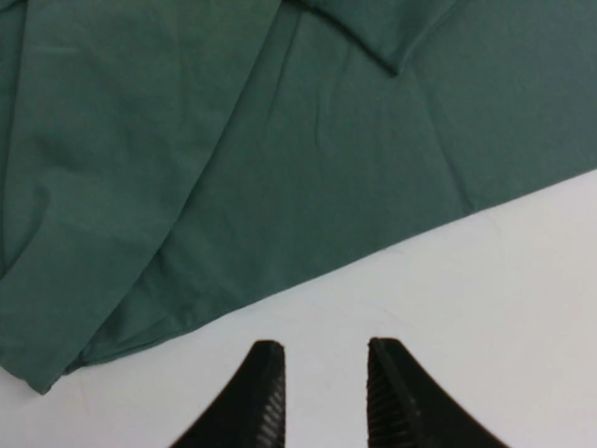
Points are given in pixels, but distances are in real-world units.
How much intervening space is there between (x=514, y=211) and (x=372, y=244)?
0.232 ft

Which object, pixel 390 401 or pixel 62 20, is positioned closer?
pixel 390 401

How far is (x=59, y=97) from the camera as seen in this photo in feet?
1.054

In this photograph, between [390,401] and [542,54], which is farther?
[542,54]

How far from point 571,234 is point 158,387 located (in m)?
0.229

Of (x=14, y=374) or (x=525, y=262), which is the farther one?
(x=14, y=374)

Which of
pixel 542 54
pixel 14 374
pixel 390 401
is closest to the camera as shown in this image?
pixel 390 401

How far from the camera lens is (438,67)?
0.280 meters

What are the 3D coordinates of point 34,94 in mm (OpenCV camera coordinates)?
(-149, -73, 324)

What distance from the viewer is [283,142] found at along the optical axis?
0.972 feet

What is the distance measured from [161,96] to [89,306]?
0.408 ft

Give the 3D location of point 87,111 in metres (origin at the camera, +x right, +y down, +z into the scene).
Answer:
(-0.117, -0.063, 0.318)

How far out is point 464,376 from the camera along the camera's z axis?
0.279 meters

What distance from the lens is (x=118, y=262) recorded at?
317 millimetres

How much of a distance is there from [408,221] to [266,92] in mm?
100

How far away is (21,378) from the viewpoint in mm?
325

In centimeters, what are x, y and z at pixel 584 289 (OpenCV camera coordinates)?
(13.7, 3.1, 26.8)

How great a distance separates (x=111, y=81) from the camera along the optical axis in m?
0.315

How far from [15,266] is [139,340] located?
85 mm

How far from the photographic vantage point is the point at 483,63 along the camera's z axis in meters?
0.275

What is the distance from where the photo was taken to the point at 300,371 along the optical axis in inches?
11.66

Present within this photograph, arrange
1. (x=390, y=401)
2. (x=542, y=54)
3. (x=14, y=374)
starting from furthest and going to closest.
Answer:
(x=14, y=374) → (x=542, y=54) → (x=390, y=401)
